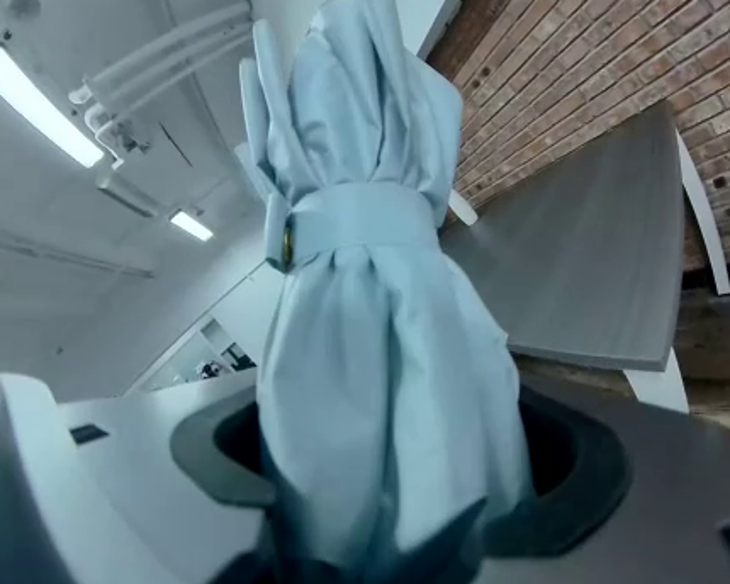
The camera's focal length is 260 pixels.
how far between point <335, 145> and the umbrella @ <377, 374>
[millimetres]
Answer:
88 millimetres
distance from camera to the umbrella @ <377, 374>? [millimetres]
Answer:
84 millimetres
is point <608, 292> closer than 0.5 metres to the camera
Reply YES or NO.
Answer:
YES
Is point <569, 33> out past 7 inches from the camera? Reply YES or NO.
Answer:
YES
